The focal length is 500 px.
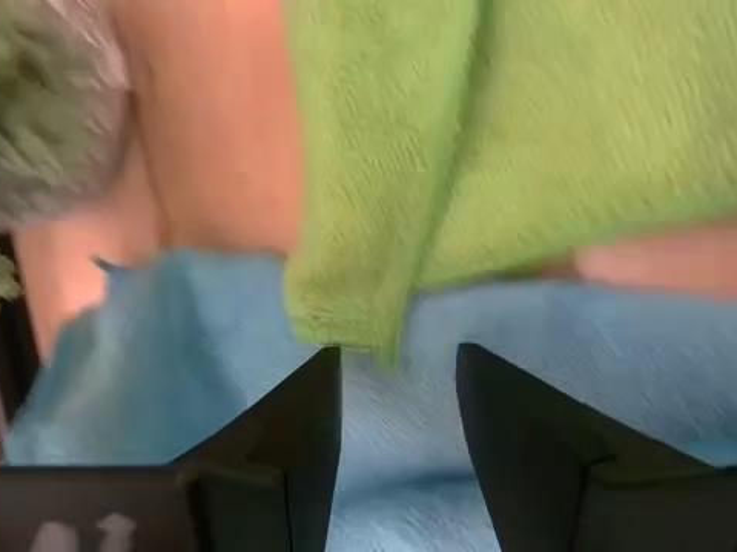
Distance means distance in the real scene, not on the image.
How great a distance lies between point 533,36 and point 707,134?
3.9 centimetres

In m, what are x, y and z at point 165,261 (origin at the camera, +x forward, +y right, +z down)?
(0.149, -0.062, -0.004)

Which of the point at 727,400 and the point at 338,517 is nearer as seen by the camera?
the point at 727,400

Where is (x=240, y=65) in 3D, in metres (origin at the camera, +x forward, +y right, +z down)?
(0.144, -0.038, -0.062)

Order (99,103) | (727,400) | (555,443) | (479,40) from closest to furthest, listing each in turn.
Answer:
(555,443)
(727,400)
(479,40)
(99,103)

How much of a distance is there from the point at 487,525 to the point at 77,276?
0.583ft

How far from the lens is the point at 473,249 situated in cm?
11.3

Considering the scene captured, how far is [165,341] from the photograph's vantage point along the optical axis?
0.14m

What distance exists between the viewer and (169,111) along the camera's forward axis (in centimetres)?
16.0

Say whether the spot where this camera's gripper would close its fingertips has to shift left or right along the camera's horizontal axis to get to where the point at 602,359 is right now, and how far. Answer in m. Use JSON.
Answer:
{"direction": "right", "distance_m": 0.040}

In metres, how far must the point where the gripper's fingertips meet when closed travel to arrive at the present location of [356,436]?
0.03

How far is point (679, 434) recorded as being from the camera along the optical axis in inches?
3.64

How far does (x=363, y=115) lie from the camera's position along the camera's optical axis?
0.12 meters

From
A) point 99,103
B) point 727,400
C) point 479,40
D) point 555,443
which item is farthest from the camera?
point 99,103

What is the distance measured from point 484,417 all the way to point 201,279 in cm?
9.4

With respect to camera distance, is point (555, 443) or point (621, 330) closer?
point (555, 443)

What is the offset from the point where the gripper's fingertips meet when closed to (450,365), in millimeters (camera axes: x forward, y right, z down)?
(5, 13, 0)

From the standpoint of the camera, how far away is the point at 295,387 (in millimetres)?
82

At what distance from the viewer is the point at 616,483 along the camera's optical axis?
0.05 m

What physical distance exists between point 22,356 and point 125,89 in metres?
0.14

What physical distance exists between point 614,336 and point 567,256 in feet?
0.06

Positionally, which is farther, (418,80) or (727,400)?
(418,80)

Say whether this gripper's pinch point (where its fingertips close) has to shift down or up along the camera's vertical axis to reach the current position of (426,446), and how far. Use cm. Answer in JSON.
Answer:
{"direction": "down", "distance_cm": 2.1}

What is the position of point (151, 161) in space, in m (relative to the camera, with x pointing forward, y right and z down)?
(0.167, -0.074, -0.039)

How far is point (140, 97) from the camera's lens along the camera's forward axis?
166mm

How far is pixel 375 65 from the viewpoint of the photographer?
0.387ft

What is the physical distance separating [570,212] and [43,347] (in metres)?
0.22
